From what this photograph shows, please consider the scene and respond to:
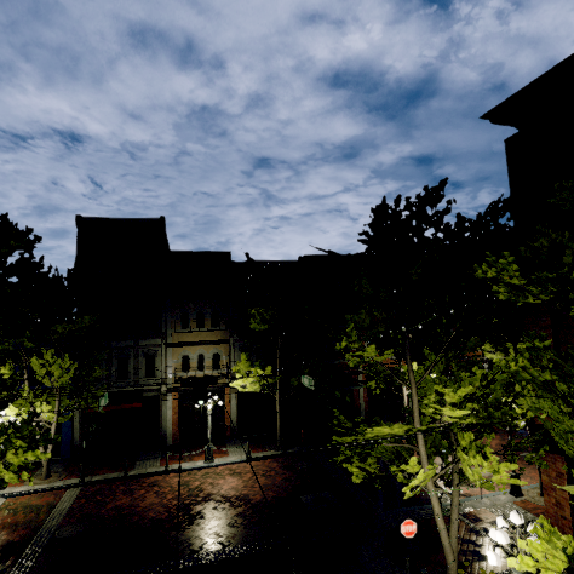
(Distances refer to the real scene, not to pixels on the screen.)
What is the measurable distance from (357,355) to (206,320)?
18.2 m

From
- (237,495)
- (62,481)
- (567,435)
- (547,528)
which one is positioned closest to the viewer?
(567,435)

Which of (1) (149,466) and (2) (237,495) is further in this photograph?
(1) (149,466)

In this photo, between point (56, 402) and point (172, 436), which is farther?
point (172, 436)

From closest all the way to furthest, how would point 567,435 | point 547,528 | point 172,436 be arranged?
point 567,435 → point 547,528 → point 172,436

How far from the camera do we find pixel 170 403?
24.9m

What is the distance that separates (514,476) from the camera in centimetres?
1593

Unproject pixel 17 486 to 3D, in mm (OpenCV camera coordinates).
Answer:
(-13203, 9764, 19623)

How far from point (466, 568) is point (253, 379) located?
1260 cm

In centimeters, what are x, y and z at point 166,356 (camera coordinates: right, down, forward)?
(-776, 449, 2526)

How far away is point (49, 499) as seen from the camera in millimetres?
18222

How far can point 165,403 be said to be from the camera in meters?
25.1

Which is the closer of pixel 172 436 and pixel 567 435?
pixel 567 435

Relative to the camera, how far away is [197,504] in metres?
17.0

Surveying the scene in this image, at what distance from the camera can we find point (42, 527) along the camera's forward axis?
622 inches

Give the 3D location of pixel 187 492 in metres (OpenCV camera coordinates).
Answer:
(-4.58, 9.41, 18.24)

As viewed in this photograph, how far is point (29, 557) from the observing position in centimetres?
1383

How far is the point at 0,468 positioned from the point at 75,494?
14.0 metres

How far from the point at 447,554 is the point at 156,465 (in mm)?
15619

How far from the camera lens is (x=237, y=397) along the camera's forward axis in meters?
26.2

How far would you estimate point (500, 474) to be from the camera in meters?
9.55

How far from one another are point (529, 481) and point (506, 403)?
10610mm

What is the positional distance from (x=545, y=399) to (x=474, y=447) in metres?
3.92
